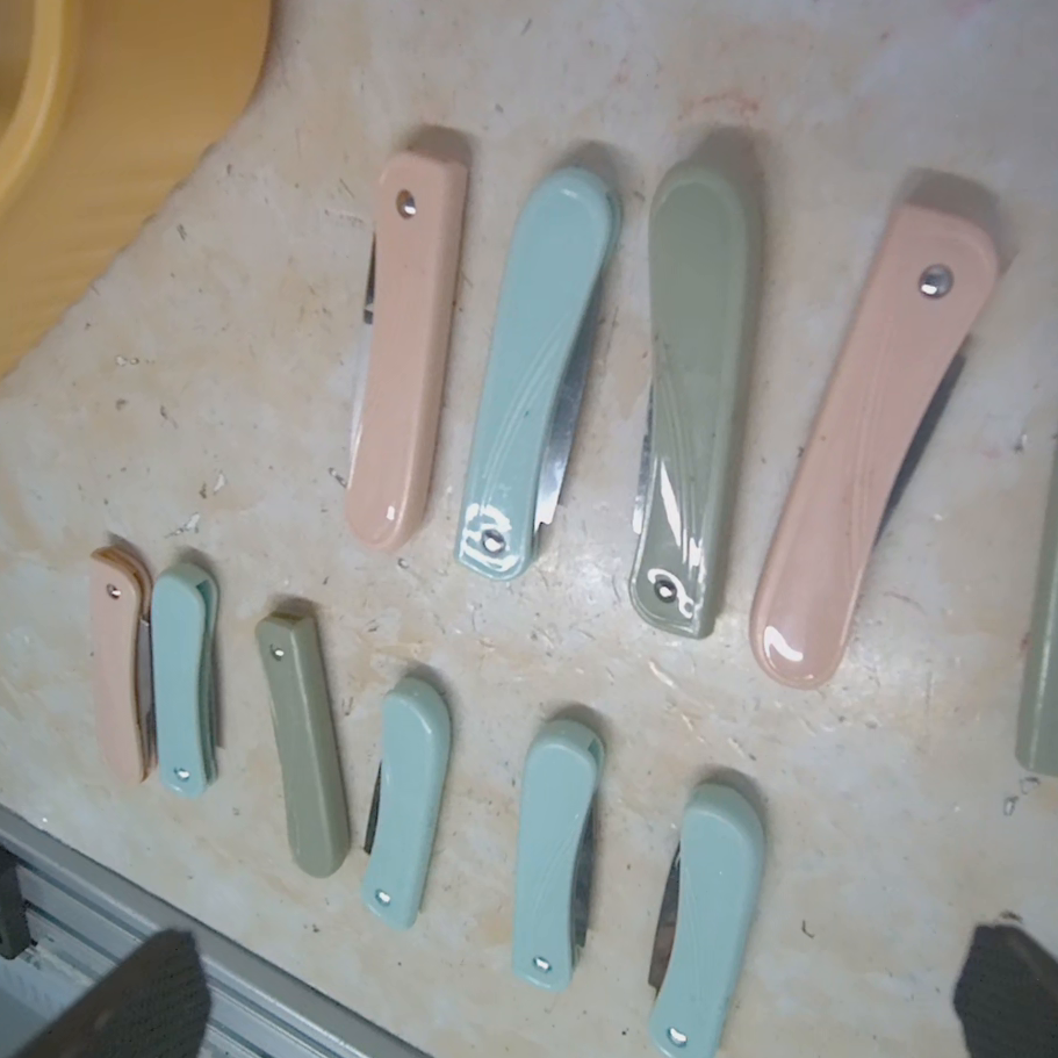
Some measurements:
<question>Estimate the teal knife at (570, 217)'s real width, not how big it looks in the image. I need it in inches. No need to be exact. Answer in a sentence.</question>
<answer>From the image, the width of the teal knife at (570, 217) is estimated at 1 inch.</answer>
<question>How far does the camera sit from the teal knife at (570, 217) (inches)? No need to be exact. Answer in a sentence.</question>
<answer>The distance from the camera to the teal knife at (570, 217) comes out to 7 inches.</answer>
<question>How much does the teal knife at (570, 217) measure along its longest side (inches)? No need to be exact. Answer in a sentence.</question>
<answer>The longest side of the teal knife at (570, 217) is approximately 4 inches.</answer>
